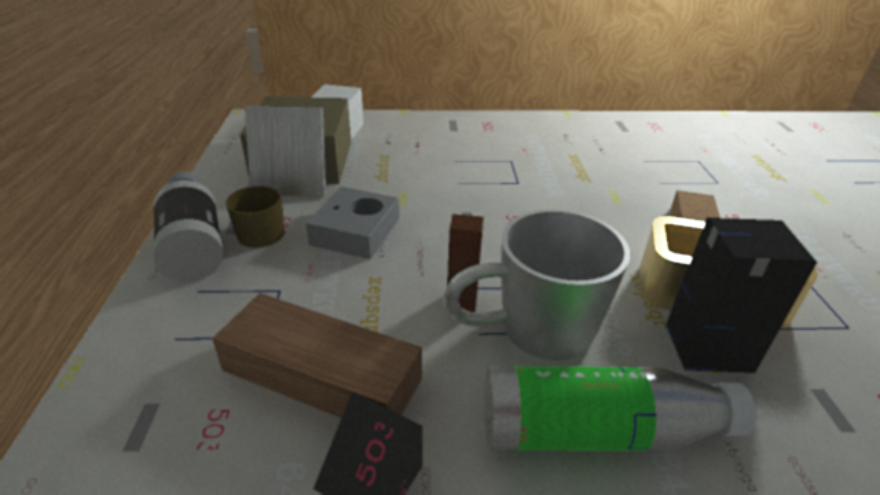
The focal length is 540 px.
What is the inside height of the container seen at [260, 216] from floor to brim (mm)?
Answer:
30 millimetres
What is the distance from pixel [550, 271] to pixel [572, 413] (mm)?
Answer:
142 millimetres
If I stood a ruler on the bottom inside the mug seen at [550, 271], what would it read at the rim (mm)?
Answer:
71 millimetres
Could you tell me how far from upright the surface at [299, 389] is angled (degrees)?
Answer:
0°
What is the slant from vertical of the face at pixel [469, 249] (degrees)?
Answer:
0°
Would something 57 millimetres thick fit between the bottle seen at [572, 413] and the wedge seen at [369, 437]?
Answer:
No
